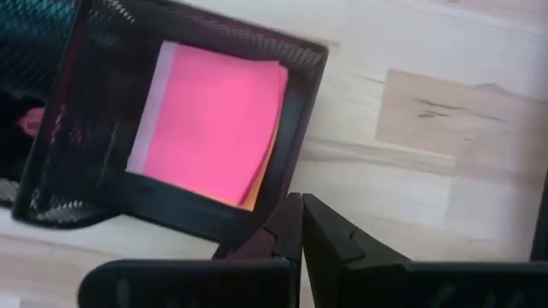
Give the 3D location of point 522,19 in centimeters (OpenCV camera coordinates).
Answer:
(14.8, -8.1, 16.3)

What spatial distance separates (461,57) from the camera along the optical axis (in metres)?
0.163

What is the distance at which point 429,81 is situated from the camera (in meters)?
0.164

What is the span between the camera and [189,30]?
130 mm

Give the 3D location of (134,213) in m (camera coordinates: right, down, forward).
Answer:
(-0.072, 0.030, 0.141)

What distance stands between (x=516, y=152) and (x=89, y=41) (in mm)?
234

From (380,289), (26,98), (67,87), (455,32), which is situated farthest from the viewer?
(455,32)

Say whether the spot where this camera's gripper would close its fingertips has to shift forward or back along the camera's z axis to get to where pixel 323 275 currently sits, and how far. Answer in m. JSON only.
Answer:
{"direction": "back", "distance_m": 0.035}

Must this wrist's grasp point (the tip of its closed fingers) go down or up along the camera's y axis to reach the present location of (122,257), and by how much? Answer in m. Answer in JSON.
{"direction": "down", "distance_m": 0.043}

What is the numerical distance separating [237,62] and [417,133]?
0.112m

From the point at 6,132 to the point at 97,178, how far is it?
0.061 metres

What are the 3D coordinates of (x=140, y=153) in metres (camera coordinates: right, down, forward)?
(-0.066, -0.001, 0.135)

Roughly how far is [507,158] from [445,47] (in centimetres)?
7.6

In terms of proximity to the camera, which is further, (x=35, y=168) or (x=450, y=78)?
(x=450, y=78)

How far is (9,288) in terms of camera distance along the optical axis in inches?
6.54

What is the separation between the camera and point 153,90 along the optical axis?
0.135 metres

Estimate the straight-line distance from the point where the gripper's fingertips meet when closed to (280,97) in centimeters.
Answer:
5.4

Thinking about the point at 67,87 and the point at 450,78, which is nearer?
the point at 67,87

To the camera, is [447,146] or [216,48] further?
[447,146]

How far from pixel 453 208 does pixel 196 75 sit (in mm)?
165

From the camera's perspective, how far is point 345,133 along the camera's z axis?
0.164 metres

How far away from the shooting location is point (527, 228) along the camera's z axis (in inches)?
6.47

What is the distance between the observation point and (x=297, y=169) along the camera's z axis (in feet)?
0.540

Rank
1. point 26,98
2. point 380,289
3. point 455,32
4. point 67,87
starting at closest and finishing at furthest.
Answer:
point 380,289 → point 67,87 → point 26,98 → point 455,32

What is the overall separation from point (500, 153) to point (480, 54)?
2.39 inches

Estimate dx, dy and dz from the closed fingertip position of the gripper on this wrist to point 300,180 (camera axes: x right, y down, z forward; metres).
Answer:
(0.005, -0.004, 0.055)

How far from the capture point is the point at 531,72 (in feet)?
0.536
